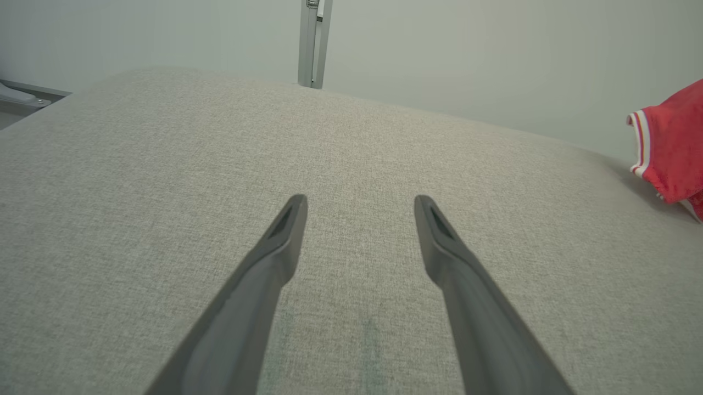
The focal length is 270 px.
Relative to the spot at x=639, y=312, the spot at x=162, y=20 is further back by 16.2 inches.
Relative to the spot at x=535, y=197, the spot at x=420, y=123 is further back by 3.9 inches.
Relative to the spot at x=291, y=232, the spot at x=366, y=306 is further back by 2.7 inches.
